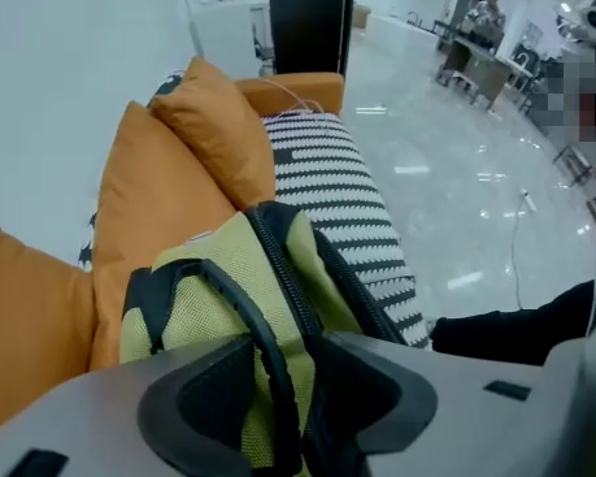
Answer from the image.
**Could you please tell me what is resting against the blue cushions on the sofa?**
The cushions are orange, not blue; a bag is there.

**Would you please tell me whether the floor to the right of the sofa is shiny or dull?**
Shiny, with light reflections.

**I'd like the distance from the camera to pixel x=191, y=66.**
0.417 metres

**need distance pixel x=265, y=386 to pixel x=443, y=104**
2.295 metres

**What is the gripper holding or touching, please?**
A yellow-green and black bag.

